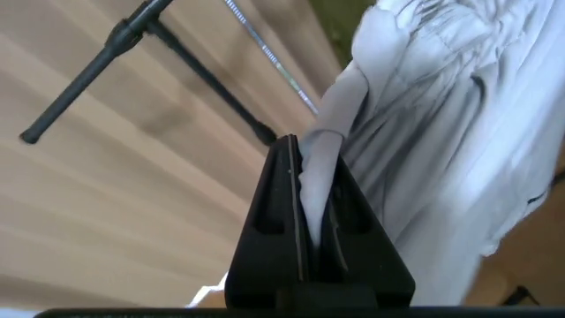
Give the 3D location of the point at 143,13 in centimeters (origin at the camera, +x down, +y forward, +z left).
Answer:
(-20.0, 39.8, 18.9)

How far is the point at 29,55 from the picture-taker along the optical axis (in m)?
0.53

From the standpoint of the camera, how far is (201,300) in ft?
4.59

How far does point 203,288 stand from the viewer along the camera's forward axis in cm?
133.9

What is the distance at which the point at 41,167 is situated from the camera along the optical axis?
0.70m

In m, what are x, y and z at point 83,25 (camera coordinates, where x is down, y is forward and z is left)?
(-0.243, 0.526, 0.361)

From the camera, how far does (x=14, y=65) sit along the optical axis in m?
0.54

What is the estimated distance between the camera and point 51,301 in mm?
1091

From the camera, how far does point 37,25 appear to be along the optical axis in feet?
1.67

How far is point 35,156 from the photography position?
26.60 inches

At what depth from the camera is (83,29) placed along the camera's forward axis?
20.87 inches
